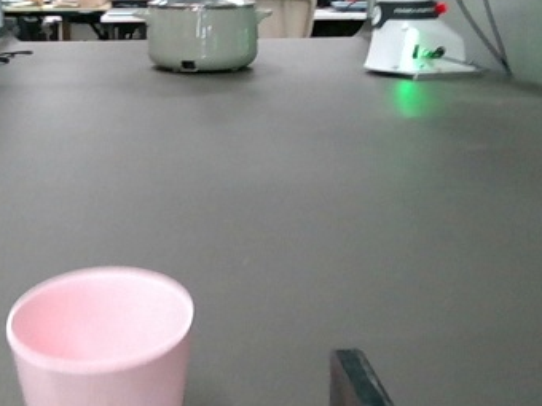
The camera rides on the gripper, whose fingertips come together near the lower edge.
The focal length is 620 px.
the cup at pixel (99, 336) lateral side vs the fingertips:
left
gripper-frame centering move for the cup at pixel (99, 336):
left: 1.4 inches; down: 1.2 inches
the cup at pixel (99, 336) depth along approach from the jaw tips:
4.8 inches
